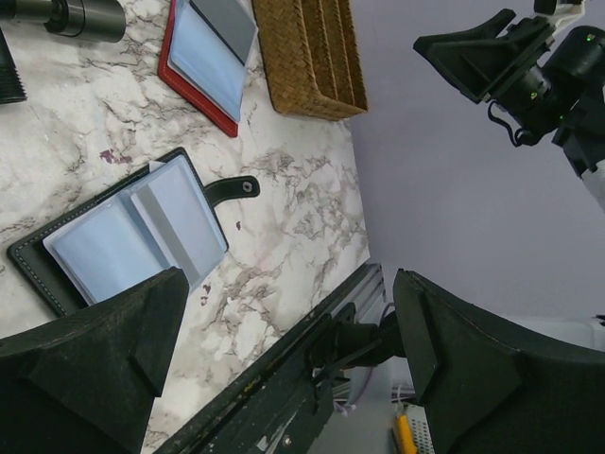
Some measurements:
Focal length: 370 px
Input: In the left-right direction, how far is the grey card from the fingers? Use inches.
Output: Around 2.8 inches left.
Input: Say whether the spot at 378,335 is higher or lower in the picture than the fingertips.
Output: In the picture, the spot at 378,335 appears lower than the fingertips.
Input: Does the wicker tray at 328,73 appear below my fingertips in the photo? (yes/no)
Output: No.
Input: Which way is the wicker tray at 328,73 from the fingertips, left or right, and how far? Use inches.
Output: Approximately 1.5 inches right.
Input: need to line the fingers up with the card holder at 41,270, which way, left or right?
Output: Left for the card holder at 41,270.
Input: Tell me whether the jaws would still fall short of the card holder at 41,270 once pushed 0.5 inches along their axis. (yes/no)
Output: yes
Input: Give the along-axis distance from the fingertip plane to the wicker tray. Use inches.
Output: About 16.3 inches, forward only.
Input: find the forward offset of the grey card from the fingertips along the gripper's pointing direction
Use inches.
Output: It's 12.4 inches.
